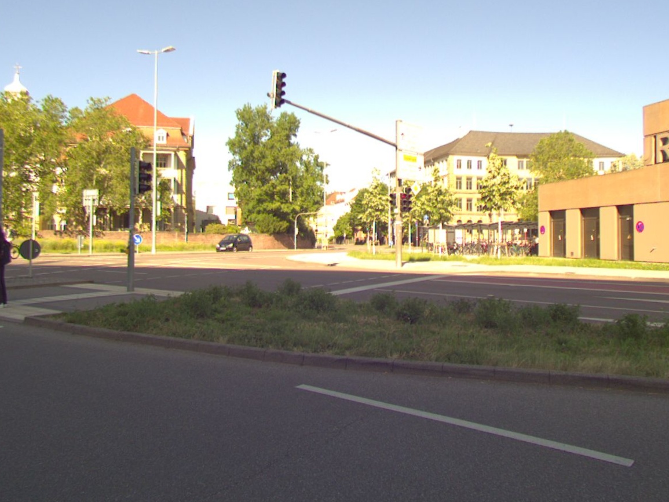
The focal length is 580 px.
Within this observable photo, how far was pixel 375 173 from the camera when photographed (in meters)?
40.4

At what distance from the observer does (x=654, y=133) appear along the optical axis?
2719 centimetres

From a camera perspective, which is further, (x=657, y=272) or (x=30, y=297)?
(x=657, y=272)

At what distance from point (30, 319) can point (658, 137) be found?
1084 inches

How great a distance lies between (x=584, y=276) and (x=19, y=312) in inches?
645

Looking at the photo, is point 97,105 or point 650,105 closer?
point 650,105

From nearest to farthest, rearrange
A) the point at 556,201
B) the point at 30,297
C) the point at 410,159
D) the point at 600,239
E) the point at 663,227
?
the point at 30,297 < the point at 410,159 < the point at 663,227 < the point at 600,239 < the point at 556,201

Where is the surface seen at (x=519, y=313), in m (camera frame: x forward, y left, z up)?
(7.62, -2.45, -0.79)

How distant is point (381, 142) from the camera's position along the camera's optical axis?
77.2 ft

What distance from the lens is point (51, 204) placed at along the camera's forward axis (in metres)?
69.7

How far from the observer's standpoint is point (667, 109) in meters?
26.2

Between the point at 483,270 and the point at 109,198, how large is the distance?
60.2 meters

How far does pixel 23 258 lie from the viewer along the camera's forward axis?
687 inches

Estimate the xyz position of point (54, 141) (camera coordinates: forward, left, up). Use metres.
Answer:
(69.92, 33.63, 12.83)

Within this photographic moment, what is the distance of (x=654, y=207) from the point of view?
27.2 metres

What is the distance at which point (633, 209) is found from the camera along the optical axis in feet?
95.0

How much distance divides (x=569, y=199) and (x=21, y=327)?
30933 millimetres

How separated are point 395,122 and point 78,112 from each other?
206 ft

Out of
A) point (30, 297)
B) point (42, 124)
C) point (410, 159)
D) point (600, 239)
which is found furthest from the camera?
point (42, 124)

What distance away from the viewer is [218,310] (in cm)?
991

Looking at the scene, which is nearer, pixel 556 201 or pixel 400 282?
pixel 400 282

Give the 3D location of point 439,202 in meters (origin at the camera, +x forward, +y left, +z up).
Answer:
(35.60, -6.57, 2.94)

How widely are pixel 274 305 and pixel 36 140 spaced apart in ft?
227
